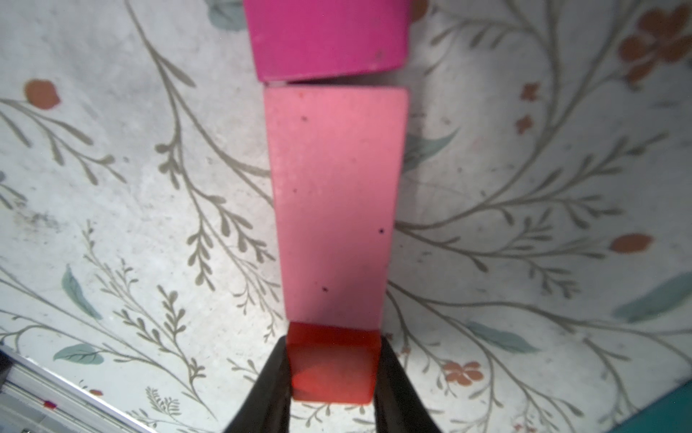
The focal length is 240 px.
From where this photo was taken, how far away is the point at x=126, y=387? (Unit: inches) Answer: Approximately 5.2 in.
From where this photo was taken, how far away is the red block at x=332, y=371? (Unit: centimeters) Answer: Approximately 8.1 cm.
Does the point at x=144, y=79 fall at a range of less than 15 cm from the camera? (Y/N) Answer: Y.
